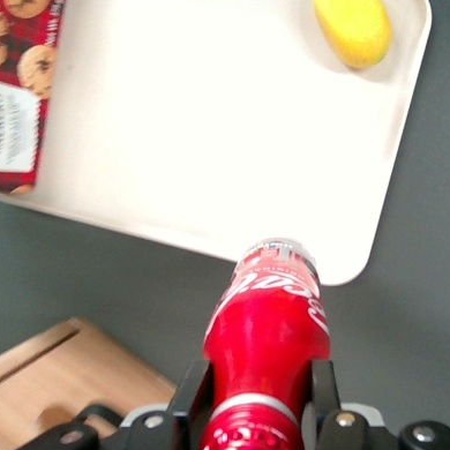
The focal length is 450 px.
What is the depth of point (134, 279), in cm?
43.6
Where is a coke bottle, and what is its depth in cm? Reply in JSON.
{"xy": [267, 334], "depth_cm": 15.8}
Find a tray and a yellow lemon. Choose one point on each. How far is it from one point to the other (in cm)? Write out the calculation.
Tray: at (212, 129), depth ≈ 40.7 cm
Yellow lemon: at (349, 5), depth ≈ 34.1 cm
Gap in the image plane ≈ 14.1 cm
Depth gap = 40.7 − 34.1 = 6.6 cm
Distance = √(gap in the image plane² + depth gap²) = √(14.1² + 6.6²) = 15.6 cm
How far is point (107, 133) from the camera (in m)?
0.416
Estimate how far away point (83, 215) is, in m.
0.431
